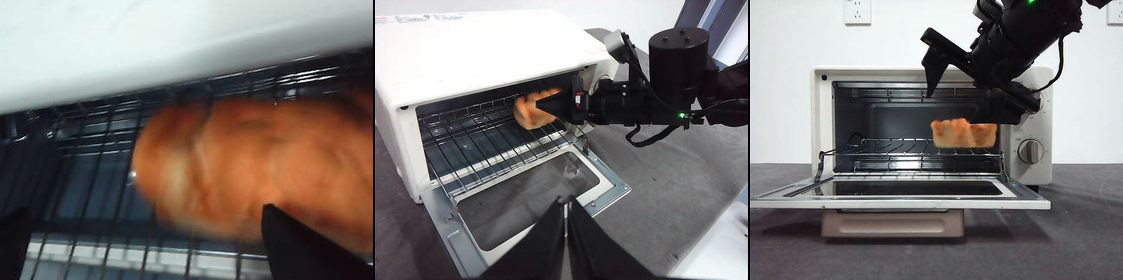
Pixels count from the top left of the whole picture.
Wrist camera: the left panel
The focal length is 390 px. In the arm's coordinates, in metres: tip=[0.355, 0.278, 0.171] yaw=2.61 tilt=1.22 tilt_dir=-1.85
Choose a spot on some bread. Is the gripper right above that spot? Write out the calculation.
Bread: pixel (269, 165)
Where the gripper would land: (148, 218)
Offset right in the image ~ 0.037 m
Offset up in the image ~ 0.017 m
Image right, in the arm's axes = (cos(yaw), sin(yaw)) = (cos(2.61), sin(2.61)) = (-0.862, 0.507)
Image up, in the arm's axes = (-sin(yaw), cos(yaw)) = (-0.507, -0.862)
Move = offset right * image right + offset up * image up = 0.037 * (-0.862, 0.507) + 0.017 * (-0.507, -0.862) = (-0.041, 0.004) m
Goal = tip + move = (0.355, 0.278) + (-0.041, 0.004) = (0.314, 0.282) m
Distance to move = sqrt((-0.041)**2 + 0.004**2) = 0.041 m
Lined up (within 0.02 m)? 0.041 >= 0.02, so no
